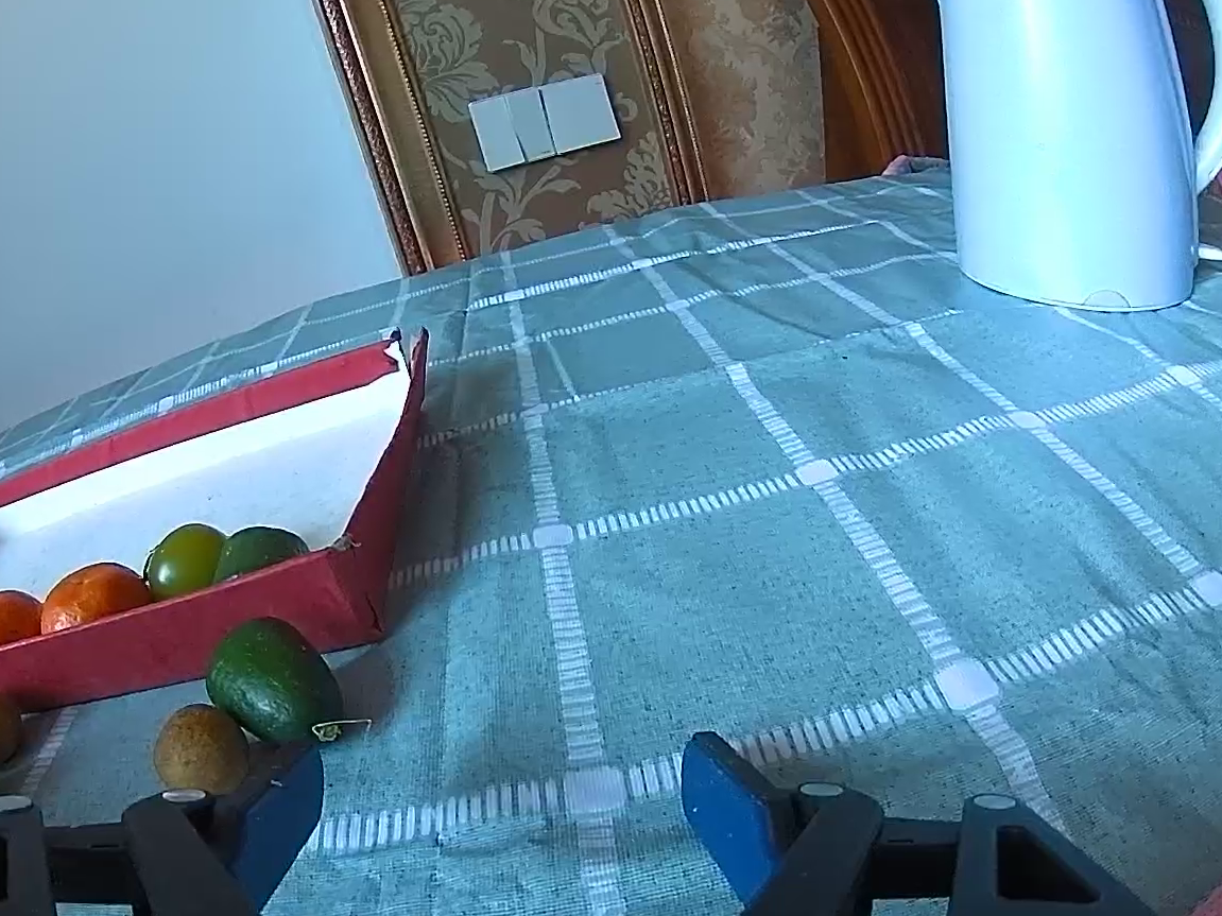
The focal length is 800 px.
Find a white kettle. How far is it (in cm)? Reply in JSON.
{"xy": [1074, 90], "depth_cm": 25.2}
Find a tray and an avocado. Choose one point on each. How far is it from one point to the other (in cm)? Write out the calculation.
Tray: at (119, 663), depth ≈ 24.0 cm
Avocado: at (273, 679), depth ≈ 19.7 cm
Offset in the image plane ≈ 6.8 cm
Depth offset = 24.0 - 19.7 = 4.3 cm
Straight-line distance = √(offset in the image plane² + depth offset²) = √(6.8² + 4.3²) = 8.0 cm
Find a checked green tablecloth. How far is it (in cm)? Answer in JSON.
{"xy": [830, 515], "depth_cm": 22.9}
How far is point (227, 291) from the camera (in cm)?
89.0
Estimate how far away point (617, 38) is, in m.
0.813
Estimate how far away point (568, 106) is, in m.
0.837
